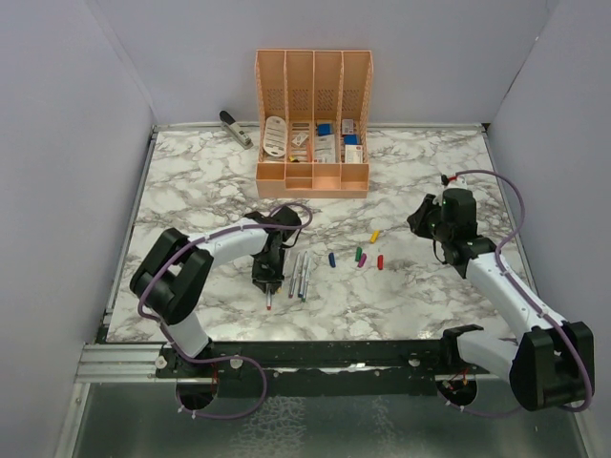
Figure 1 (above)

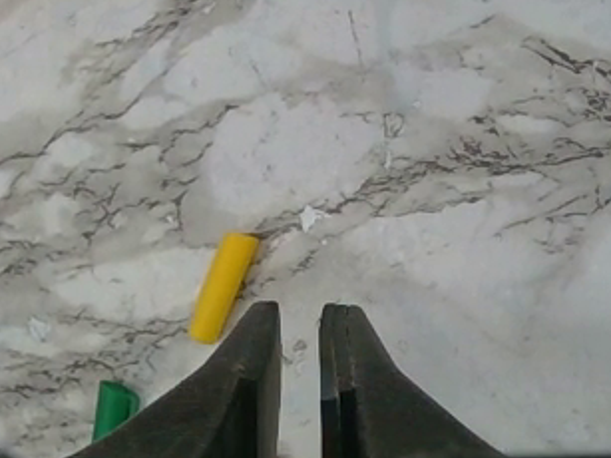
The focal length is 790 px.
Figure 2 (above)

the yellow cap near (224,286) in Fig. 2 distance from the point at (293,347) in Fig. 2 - 32 millimeters
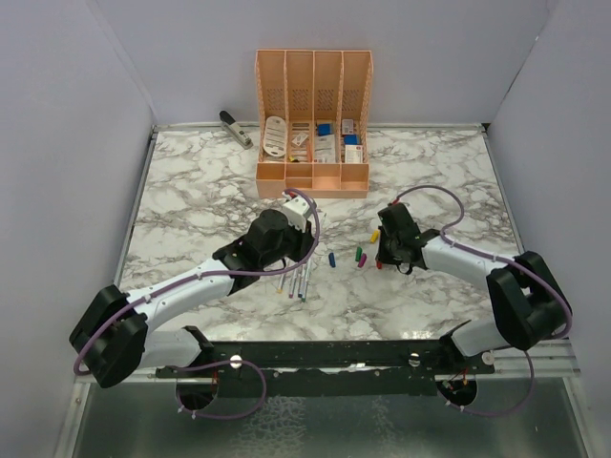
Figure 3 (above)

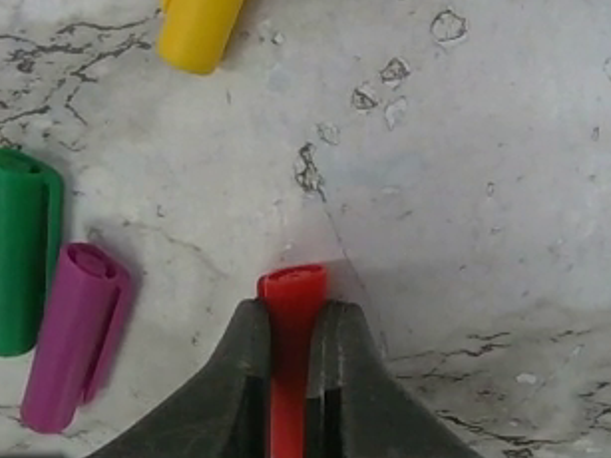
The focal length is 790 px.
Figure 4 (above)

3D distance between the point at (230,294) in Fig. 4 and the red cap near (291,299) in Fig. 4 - 19 millimeters
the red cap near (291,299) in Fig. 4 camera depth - 142 millimeters
